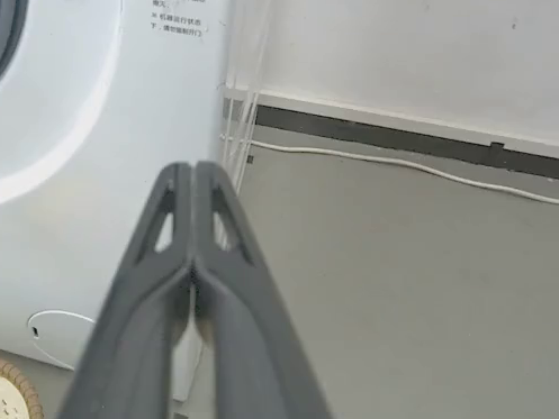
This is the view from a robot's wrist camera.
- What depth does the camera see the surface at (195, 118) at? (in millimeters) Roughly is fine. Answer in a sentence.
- Along the camera's viewing axis, the surface at (195, 118) is 334 millimetres out.
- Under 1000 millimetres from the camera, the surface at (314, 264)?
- Yep.
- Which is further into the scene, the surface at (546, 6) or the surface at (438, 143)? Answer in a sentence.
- When the surface at (546, 6) and the surface at (438, 143) are compared by camera distance, the farther is the surface at (438, 143).
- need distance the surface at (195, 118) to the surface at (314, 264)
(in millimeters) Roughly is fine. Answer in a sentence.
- A string stretched from the surface at (195, 118) to the surface at (314, 264) would measure 490 millimetres.
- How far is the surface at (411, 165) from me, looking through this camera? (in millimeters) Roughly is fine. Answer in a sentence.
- The z-distance from the camera to the surface at (411, 165) is 966 millimetres.
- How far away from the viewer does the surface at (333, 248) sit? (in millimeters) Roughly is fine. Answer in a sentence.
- From where the picture was taken, the surface at (333, 248) is about 823 millimetres away.
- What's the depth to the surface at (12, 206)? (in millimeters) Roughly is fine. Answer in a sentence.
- The surface at (12, 206) has a depth from the camera of 412 millimetres.
